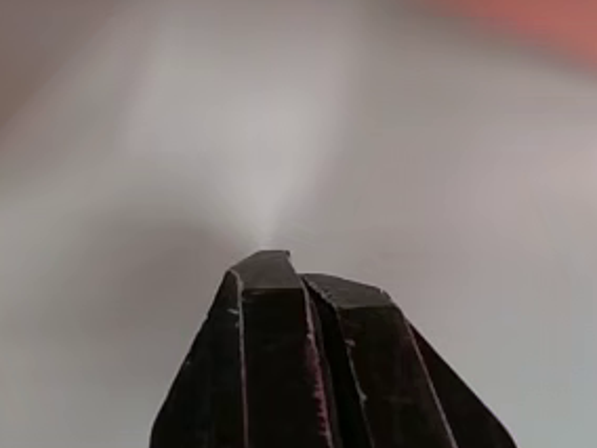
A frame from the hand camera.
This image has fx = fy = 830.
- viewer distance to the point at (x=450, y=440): 6.9 cm
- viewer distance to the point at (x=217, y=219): 11.9 cm
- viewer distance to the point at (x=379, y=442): 6.7 cm
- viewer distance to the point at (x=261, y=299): 7.9 cm
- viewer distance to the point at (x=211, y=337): 7.6 cm
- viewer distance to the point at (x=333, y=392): 7.3 cm
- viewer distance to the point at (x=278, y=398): 6.9 cm
